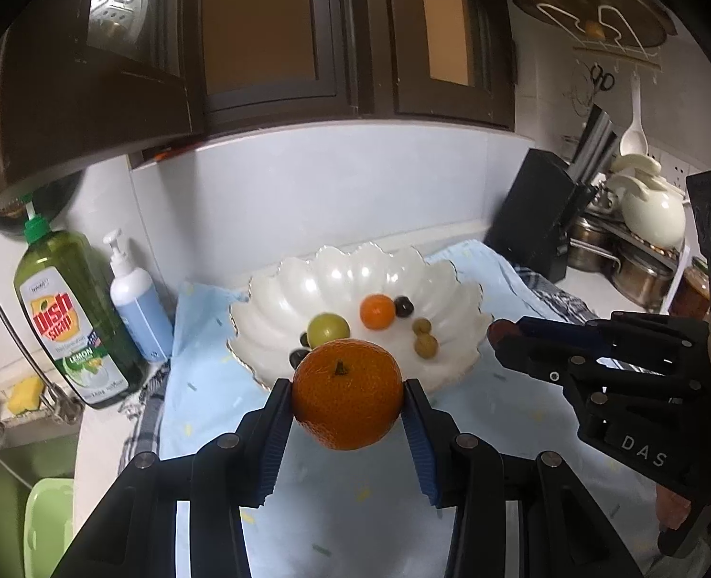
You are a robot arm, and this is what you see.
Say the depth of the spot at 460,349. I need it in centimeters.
About 28.8 cm

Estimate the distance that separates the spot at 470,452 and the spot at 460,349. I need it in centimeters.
About 23.3 cm

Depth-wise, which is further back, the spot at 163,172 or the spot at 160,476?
The spot at 163,172

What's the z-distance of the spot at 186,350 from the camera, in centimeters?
About 33.7 cm

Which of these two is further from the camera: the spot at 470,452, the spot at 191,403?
The spot at 191,403

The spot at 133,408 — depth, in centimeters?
About 25.7 cm

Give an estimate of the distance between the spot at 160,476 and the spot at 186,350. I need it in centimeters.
About 32.9 cm

